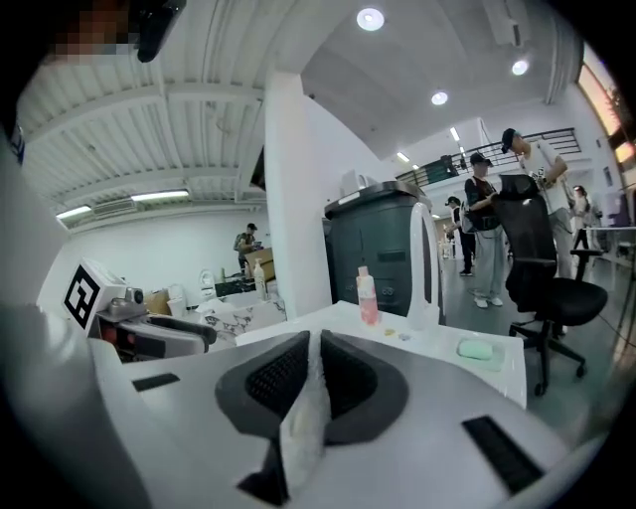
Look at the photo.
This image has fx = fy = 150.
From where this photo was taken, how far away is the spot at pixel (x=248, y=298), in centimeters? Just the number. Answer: 113.3
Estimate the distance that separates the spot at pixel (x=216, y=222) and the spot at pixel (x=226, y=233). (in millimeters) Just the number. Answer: 401
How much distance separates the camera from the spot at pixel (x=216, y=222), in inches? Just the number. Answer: 138.0
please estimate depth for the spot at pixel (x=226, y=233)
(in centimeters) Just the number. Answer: 364.9
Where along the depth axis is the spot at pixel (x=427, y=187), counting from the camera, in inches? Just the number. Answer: 166.6
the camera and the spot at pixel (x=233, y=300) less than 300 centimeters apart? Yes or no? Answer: yes
